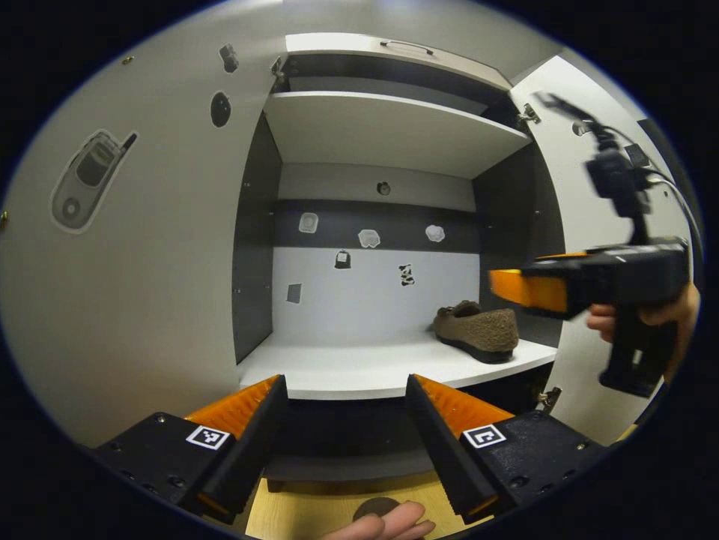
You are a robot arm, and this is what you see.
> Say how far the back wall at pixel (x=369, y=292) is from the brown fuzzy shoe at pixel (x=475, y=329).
Around 25.3 cm.
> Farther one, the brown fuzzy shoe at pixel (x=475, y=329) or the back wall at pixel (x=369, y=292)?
The back wall.
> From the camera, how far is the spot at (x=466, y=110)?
Around 42.6 cm.
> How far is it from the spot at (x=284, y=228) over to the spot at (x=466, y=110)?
Around 56.1 cm.
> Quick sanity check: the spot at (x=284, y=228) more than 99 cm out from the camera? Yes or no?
No.
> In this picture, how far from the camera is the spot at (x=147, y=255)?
Around 8.8 cm.
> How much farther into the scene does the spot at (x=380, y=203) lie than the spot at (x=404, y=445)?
Around 18.6 cm.
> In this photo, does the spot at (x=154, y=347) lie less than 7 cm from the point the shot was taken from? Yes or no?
No.
